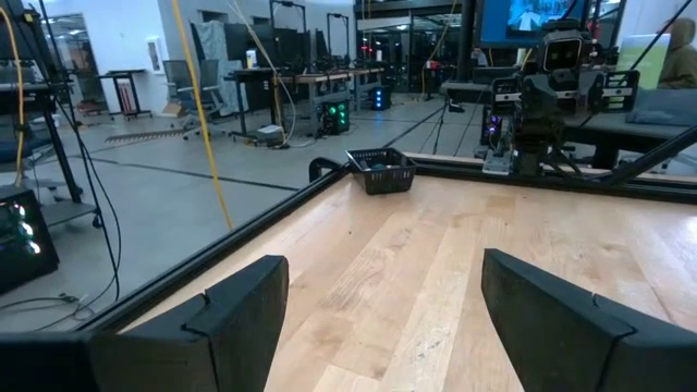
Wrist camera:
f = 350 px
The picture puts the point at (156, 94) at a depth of 5781 millimetres.
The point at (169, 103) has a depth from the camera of 5798 millimetres.
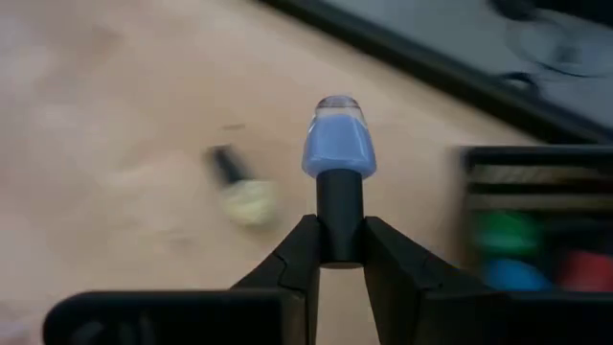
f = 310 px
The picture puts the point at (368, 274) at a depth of 92 millimetres.
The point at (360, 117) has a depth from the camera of 116 millimetres.
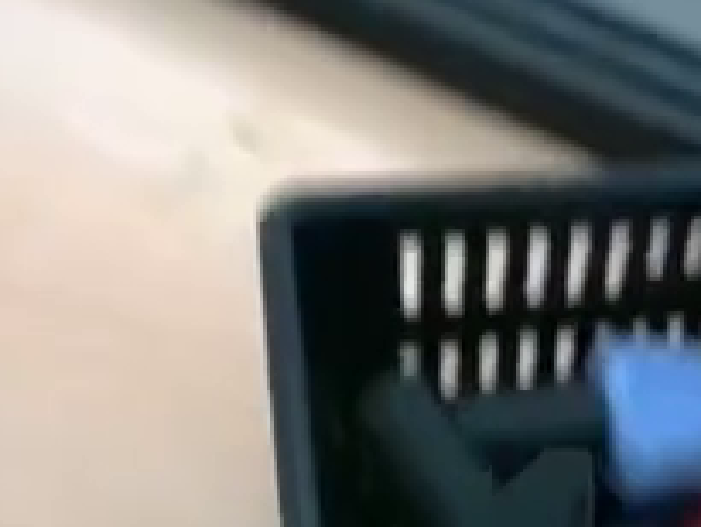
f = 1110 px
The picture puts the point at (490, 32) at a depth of 263 millimetres.
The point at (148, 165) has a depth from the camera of 251 millimetres.
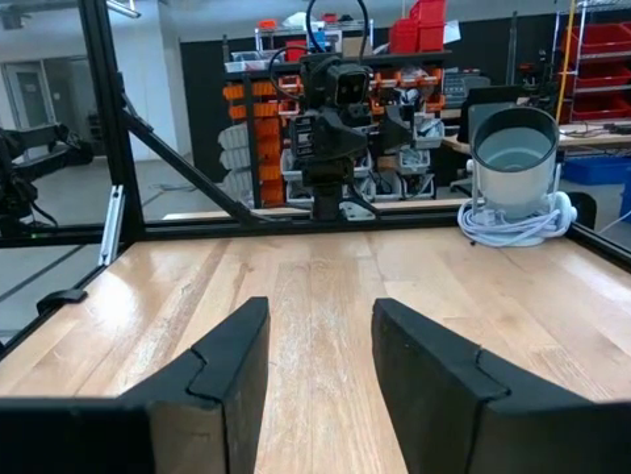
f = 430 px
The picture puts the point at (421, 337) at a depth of 82 millimetres.
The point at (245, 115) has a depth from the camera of 2618 millimetres.
